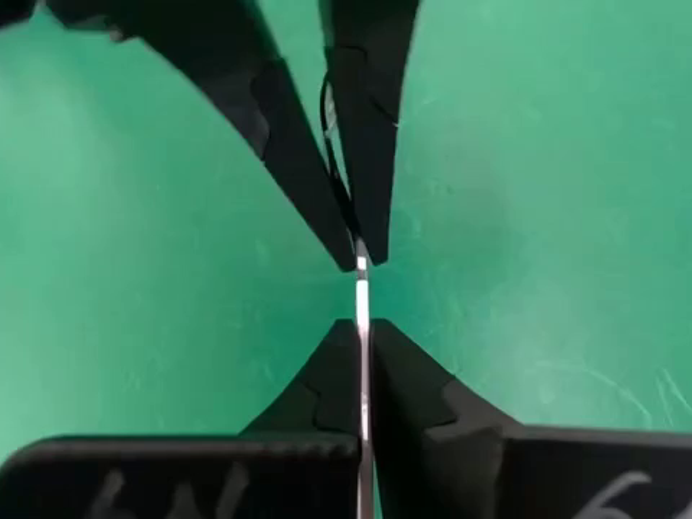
Q1. Which is the more distant of the surface at (x=146, y=391) and the surface at (x=633, y=91)?
A1. surface at (x=633, y=91)

Q2. What's the camera's distance to the surface at (x=22, y=208) (m)? Digits only.
A2. 0.209

Q3. Order the surface at (x=479, y=240) and the surface at (x=627, y=423) by distance to the camera: which is closest?
A3. surface at (x=627, y=423)

Q4. What distance is the surface at (x=172, y=340) from the camera at (m)? Digits only.
A4. 0.177

